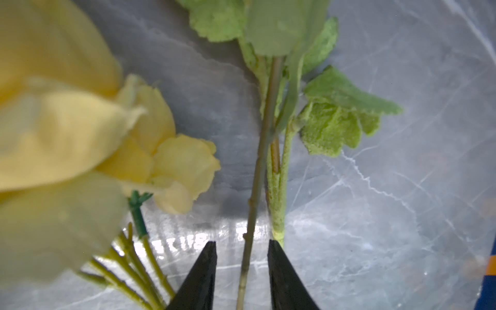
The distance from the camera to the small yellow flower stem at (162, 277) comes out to 0.105 metres.
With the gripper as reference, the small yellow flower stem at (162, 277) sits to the left.
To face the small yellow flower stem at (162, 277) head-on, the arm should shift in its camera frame down.
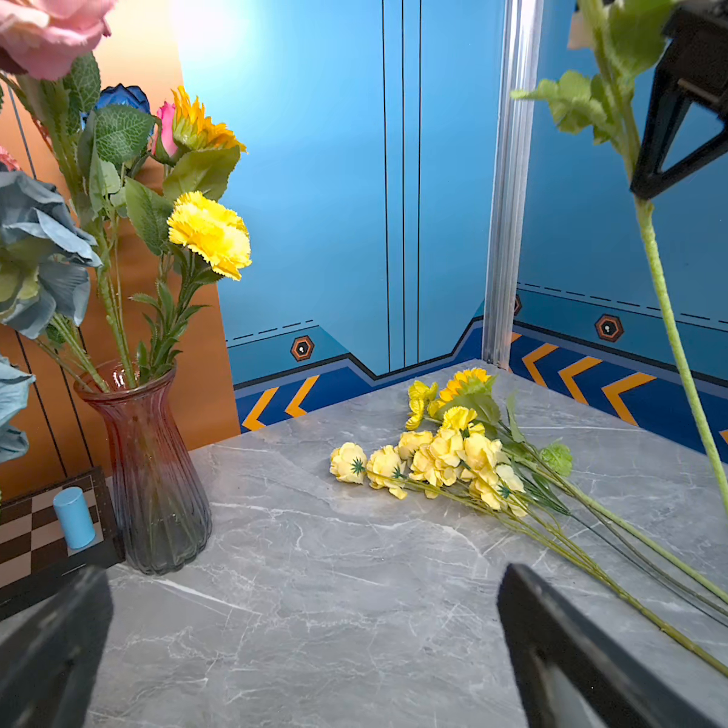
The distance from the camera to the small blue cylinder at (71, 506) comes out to 0.439 metres.
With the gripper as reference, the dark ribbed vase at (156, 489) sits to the left.
